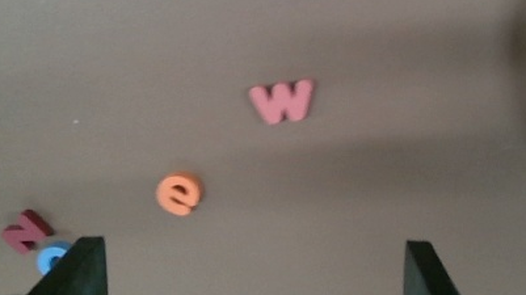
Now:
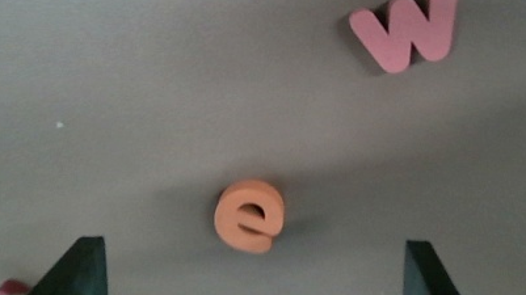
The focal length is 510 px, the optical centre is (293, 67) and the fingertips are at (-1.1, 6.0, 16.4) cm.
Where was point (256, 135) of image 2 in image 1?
[189, 146]
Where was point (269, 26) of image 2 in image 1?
[205, 88]
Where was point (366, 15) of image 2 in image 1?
[260, 89]
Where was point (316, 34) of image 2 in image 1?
[231, 96]
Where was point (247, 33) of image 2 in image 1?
[192, 89]
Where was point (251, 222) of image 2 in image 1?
[178, 196]
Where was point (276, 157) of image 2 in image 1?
[198, 160]
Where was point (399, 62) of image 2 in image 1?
[275, 118]
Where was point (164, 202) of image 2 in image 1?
[128, 177]
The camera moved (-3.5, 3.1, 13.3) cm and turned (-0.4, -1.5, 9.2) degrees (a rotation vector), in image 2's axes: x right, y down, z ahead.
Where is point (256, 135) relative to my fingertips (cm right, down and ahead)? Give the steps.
In image 1: (189, 146)
Lens distortion: small
Corrected for the turn = (189, 146) rotated by (0.4, 1.5, -9.2) degrees = (216, 156)
Disparity in x = 216 - 256 = -40 px
Pixels from centre = 216 - 293 = -77 px
Depth = (focal length · move right - pixels from centre · move ahead) / disparity = (510 · (-3.5) - (-77) · 13.3) / (-40) = (-1785 - (-1024.1)) / (-40) = -760.9 / (-40) = 19.0 cm
Right of the camera = (x - centre x) · depth / focal length = (256 - 293) · 19.0 / 510 = -1.4 cm
Down from the camera = (y - centre y) · depth / focal length = (135 - 67) · 19.0 / 510 = 2.5 cm
Offset = (right, down, depth) - fingertips = (-1.4, 2.5, 19.0) - (-1.1, 6.0, 16.4) = (-0.3, -3.5, 2.6) cm
Is that point where the fingertips would close? no
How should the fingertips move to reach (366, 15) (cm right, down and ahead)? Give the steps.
In image 1: (260, 89)
Lens distortion: small
Corrected for the turn = (260, 89) rotated by (0.4, 1.5, -9.2) degrees = (277, 89)
Disparity in x = 277 - 366 = -89 px
Pixels from centre = 277 - 293 = -16 px
Depth = (focal length · move right - pixels from centre · move ahead) / disparity = (510 · (-3.5) - (-16) · 13.3) / (-89) = (-1785 - (-212.8)) / (-89) = -1572.2 / (-89) = 17.7 cm
Right of the camera = (x - centre x) · depth / focal length = (366 - 293) · 17.7 / 510 = 2.5 cm
Down from the camera = (y - centre y) · depth / focal length = (15 - 67) · 17.7 / 510 = -1.8 cm
Offset = (right, down, depth) - fingertips = (2.5, -1.8, 17.7) - (-1.1, 6.0, 16.4) = (3.6, -7.8, 1.3) cm
Is that point where the fingertips would close? no
